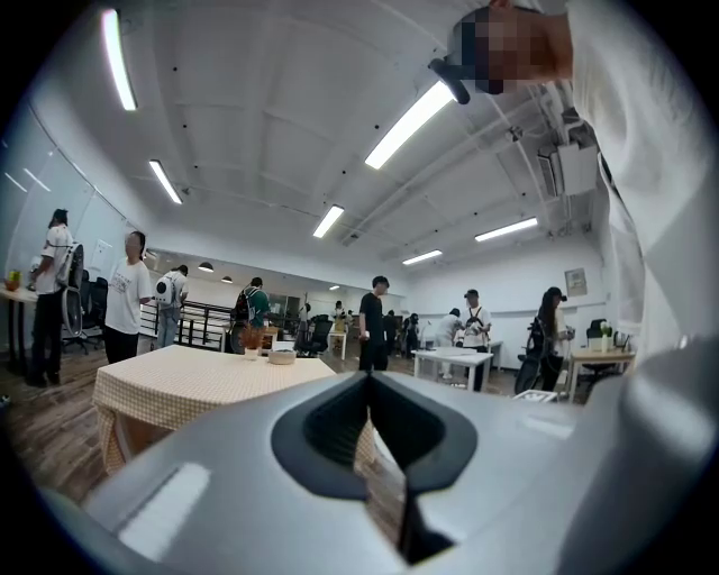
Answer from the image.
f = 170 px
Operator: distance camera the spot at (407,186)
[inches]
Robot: Approx. 108.9 in.
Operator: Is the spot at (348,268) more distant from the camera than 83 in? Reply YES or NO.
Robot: YES.
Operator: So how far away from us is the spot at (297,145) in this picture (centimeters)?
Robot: Approx. 218.2 cm.
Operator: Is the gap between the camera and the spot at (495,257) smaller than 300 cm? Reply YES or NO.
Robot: NO.
